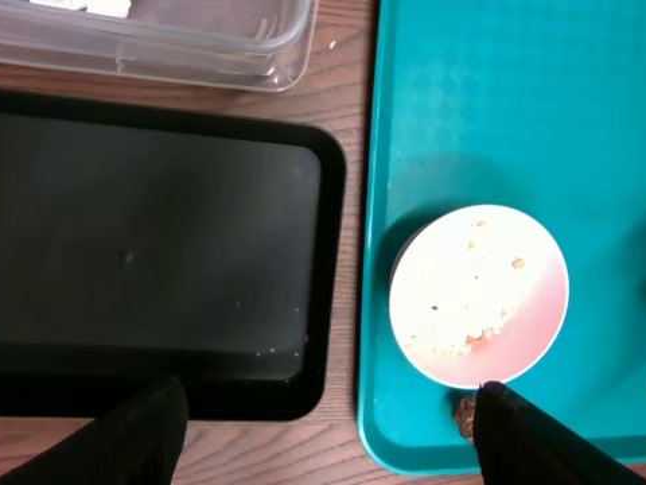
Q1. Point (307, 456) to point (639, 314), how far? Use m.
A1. I'd say 0.288 metres.

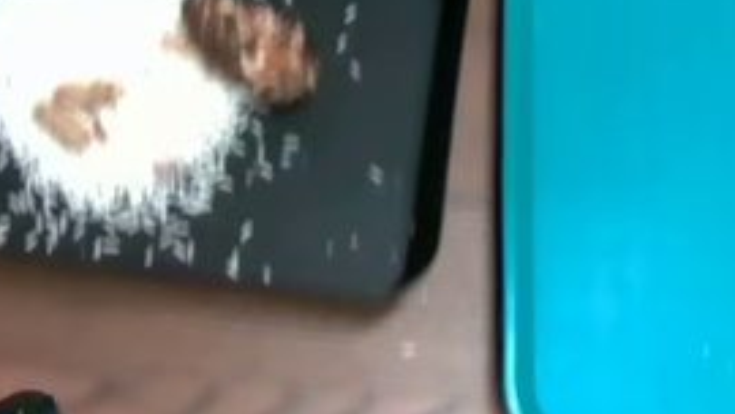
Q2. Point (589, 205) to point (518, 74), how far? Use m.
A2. I'd say 0.068 metres.

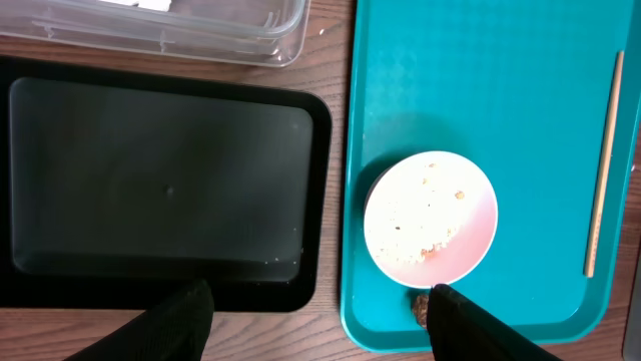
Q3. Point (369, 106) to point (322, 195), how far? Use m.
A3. I'd say 0.093 metres.

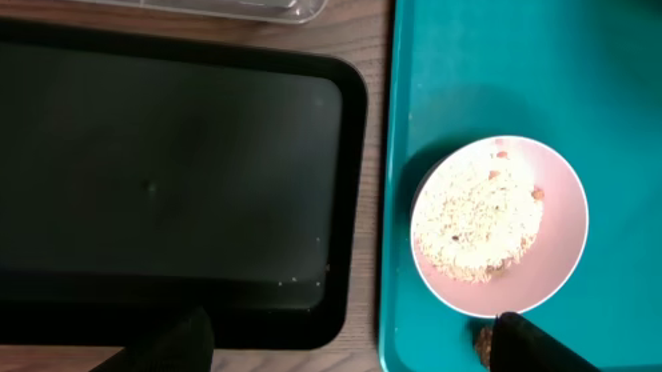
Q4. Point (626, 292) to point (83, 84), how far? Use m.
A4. I'd say 0.431 metres.

